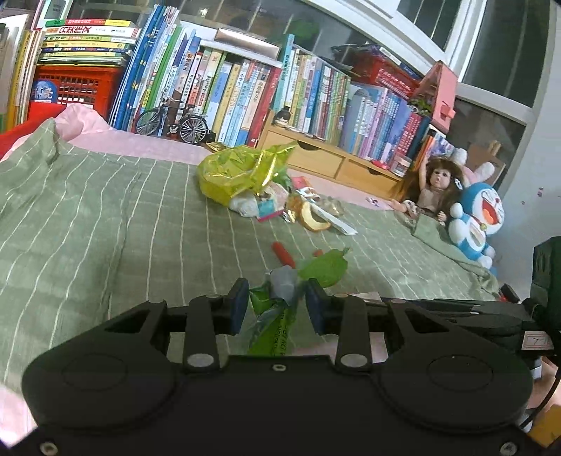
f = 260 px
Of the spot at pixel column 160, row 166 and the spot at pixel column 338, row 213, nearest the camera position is the spot at pixel column 160, row 166.
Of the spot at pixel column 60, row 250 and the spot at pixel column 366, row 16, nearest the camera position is the spot at pixel column 60, row 250.
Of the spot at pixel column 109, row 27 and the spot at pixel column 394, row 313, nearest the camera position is the spot at pixel column 394, row 313.
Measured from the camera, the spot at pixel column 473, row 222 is 22.4 inches away.
